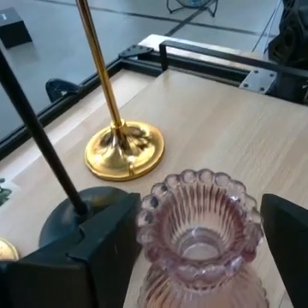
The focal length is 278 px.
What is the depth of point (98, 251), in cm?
6.5
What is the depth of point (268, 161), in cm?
21.6
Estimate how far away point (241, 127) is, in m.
0.25
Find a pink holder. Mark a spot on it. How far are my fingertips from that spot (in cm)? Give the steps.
Where the fingertips would meet: at (202, 205), depth ≈ 11.0 cm
Pink holder: at (198, 231), depth ≈ 10.7 cm
Forward = object depth − fingertip depth = 10.7 − 11.0 = -0.3 cm
Right of the fingertips ≈ -0.2 cm
Down from the fingertips ≈ 1.0 cm
Straight-line distance = √(forward² + right² + down²) = √((-0.3)² + (-0.2)² + 1.0²) = 1.1 cm
